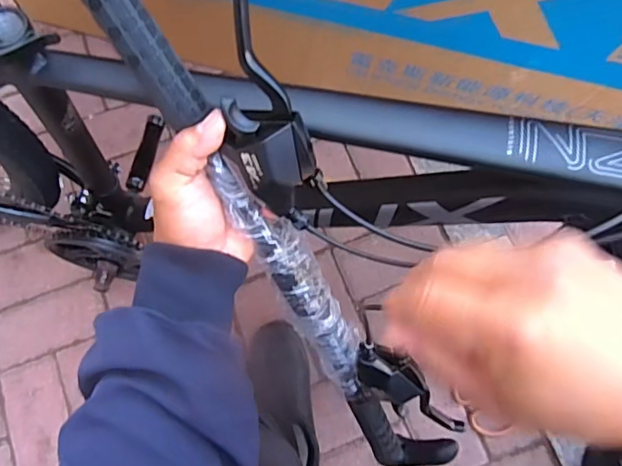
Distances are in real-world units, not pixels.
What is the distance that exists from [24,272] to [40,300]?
0.061m

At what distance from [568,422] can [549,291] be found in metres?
0.058

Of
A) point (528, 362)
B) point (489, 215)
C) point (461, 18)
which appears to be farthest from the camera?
point (461, 18)

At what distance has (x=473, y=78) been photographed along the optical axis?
787mm

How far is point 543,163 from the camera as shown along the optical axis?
0.367 meters

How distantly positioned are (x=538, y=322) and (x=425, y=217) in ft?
0.821

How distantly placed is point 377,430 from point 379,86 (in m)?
0.530

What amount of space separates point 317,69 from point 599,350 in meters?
0.710

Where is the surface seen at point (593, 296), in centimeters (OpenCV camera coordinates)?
(12.7, 2.7, 25.0)

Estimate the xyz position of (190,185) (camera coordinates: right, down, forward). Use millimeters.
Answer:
(-82, -33, 337)

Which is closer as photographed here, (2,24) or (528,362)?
(528,362)

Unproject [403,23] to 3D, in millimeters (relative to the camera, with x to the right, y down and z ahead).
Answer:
(125, -289, 695)

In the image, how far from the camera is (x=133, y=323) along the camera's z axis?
321mm

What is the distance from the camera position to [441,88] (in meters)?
0.822

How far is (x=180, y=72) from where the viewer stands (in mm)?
322

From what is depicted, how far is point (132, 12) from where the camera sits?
29.2cm

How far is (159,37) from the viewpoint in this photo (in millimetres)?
307

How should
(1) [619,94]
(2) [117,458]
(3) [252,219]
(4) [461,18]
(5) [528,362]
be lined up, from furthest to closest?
(1) [619,94] → (4) [461,18] → (3) [252,219] → (2) [117,458] → (5) [528,362]

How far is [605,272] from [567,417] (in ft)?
0.235

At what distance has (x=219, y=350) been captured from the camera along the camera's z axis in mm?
337

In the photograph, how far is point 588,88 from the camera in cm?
76.5

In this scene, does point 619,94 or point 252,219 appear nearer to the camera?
point 252,219

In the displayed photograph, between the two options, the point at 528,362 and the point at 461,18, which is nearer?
the point at 528,362
